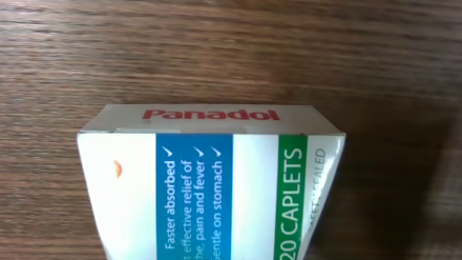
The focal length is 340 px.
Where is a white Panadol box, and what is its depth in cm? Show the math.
Location: (209, 175)
Endpoints: (98, 226), (314, 226)
Span in the image = 314 − 98 = 216 px
True span ≈ 4.2 cm
Depth = focal length × true span / span in the image = 340 × 4.2 / 216 = 6.6 cm
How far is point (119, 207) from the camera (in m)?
0.065
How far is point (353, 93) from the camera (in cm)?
9.0
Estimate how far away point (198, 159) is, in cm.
6.3
